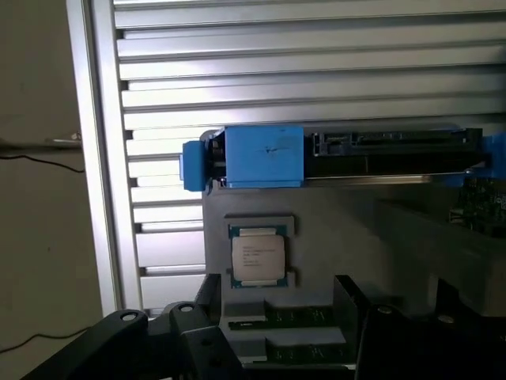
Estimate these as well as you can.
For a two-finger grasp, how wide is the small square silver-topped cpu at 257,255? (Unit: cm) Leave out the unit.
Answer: 4.2
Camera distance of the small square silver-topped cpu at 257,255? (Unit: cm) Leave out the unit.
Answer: 25.1
